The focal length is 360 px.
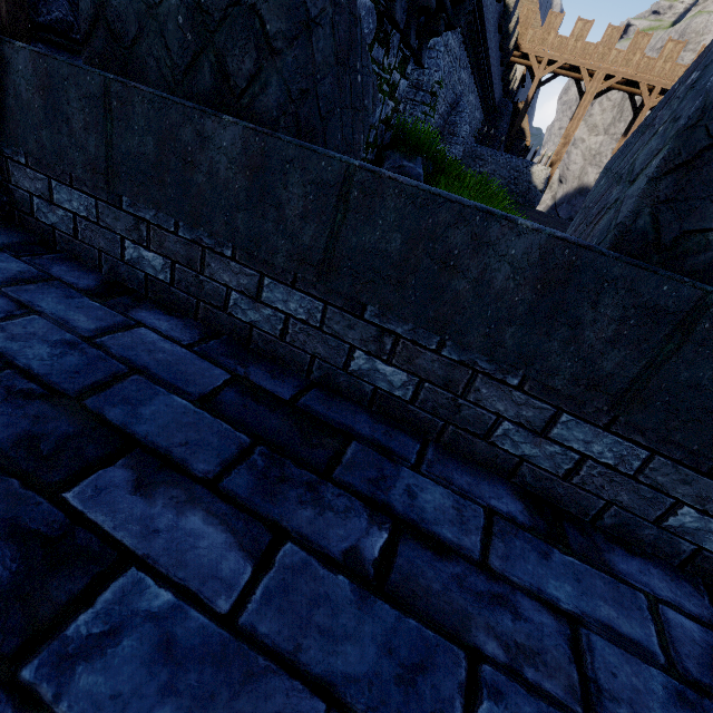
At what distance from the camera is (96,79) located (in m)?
1.74

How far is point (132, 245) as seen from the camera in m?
2.06

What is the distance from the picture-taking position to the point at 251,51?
5.57 feet

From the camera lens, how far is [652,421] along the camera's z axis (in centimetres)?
137

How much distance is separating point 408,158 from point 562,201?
208 feet

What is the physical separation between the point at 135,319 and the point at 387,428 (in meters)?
1.45

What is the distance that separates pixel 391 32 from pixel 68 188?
6.67 metres

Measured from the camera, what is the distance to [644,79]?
25172mm

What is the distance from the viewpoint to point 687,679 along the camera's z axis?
1145mm

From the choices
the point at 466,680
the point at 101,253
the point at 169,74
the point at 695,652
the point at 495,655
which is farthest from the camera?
the point at 101,253

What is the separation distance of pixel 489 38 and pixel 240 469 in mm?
29152

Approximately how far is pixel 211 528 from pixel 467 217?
139 cm

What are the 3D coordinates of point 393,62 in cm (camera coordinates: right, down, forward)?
(71, -560, 680)

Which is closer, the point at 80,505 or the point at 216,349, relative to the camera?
the point at 80,505

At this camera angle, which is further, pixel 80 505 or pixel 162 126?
pixel 162 126

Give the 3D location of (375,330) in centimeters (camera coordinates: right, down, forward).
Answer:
(9, -12, 167)

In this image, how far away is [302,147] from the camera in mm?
1495

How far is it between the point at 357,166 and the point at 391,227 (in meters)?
0.28

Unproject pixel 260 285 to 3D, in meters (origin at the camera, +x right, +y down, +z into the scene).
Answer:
(-0.49, -0.36, 1.83)

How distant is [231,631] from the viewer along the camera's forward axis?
0.88 m

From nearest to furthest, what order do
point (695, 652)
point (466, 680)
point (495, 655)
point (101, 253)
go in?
1. point (466, 680)
2. point (495, 655)
3. point (695, 652)
4. point (101, 253)

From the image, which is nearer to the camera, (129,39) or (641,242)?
(641,242)

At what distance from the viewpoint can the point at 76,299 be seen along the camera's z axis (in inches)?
74.2
